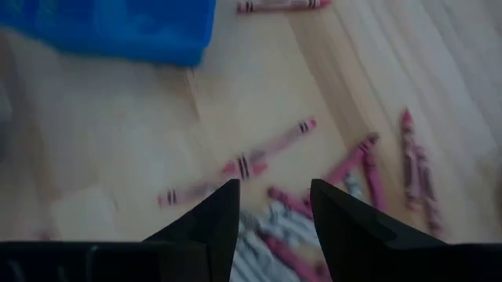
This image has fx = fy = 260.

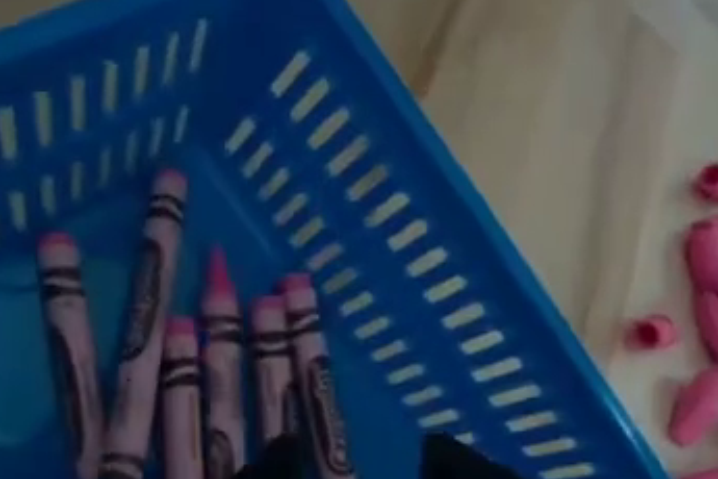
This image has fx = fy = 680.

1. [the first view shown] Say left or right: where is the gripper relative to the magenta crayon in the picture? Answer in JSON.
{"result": "left"}
